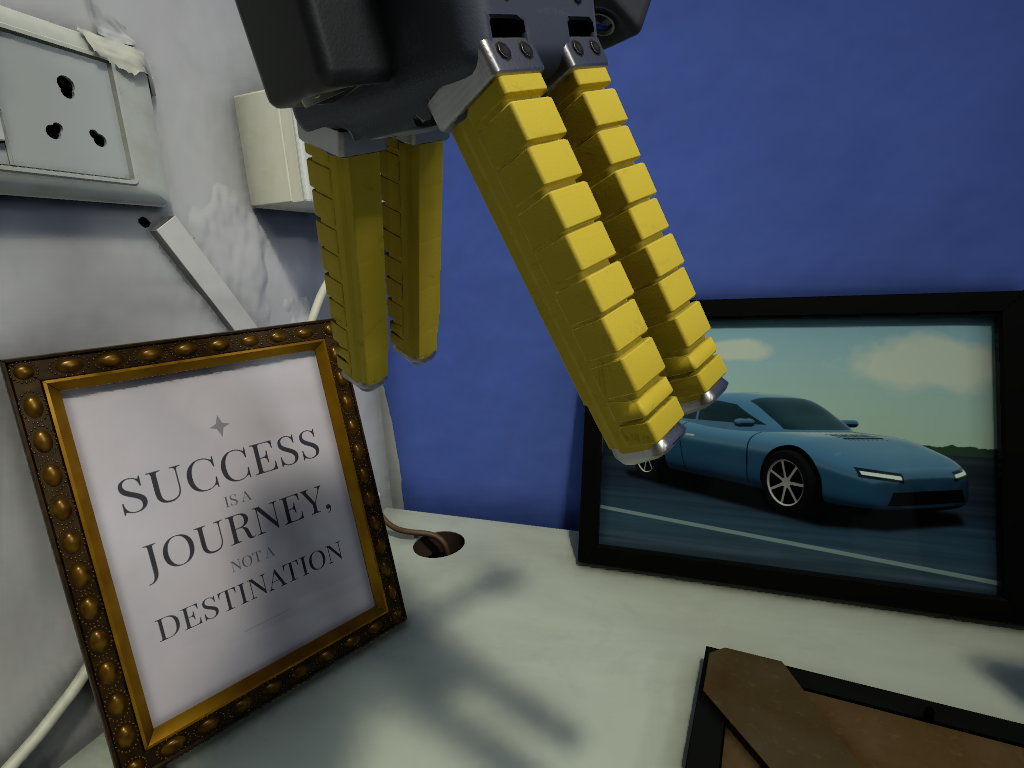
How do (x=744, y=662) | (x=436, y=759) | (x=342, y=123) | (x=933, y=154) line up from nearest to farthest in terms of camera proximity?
(x=342, y=123), (x=436, y=759), (x=744, y=662), (x=933, y=154)

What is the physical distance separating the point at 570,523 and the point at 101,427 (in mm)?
433

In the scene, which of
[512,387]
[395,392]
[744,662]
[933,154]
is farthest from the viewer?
[395,392]

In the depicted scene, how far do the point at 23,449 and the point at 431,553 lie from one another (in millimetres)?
360

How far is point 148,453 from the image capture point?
32.5 centimetres

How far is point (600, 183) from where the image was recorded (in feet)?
0.491

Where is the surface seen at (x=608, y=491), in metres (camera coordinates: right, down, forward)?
(0.090, 0.100, 0.495)

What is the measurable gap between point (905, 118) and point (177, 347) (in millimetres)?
548

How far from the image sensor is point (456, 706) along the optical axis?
34.3 cm

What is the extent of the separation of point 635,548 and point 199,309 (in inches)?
16.32

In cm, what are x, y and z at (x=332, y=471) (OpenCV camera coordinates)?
(-13.6, 6.6, 40.3)

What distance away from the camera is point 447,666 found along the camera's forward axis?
1.239 feet

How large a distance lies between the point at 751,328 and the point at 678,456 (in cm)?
13.0

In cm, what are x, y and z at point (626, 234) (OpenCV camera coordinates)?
(3.3, -4.3, 15.1)

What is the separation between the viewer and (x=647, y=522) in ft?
1.577

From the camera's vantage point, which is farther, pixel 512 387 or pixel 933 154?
pixel 512 387

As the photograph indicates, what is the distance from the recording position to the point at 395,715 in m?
0.339

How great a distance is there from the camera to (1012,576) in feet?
1.251

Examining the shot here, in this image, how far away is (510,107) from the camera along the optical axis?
123mm

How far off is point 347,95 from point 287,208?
36.3cm

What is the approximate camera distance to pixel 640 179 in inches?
5.96

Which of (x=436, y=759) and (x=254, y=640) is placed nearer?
(x=436, y=759)

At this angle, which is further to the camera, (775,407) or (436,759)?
(775,407)
